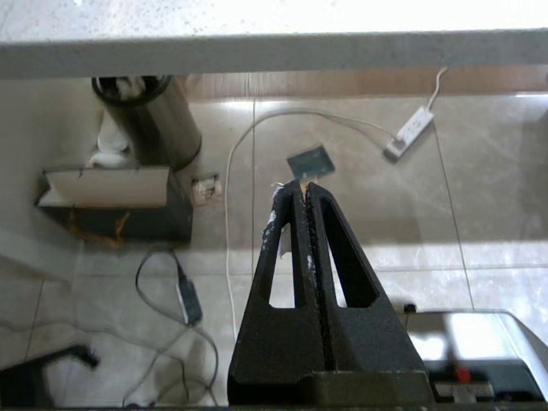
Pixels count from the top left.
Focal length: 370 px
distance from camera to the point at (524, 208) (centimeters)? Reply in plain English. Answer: The camera is separated from the point at (524, 208) by 112.6 centimeters.
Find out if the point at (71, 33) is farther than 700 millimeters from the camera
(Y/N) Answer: N
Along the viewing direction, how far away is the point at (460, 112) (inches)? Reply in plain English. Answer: The range from the camera to the point at (460, 112) is 50.4 inches.
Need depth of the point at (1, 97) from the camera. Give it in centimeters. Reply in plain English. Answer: The camera is separated from the point at (1, 97) by 79.4 centimeters.
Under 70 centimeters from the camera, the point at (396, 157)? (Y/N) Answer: N
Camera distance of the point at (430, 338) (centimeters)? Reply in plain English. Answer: The point at (430, 338) is at a depth of 74.9 centimeters.
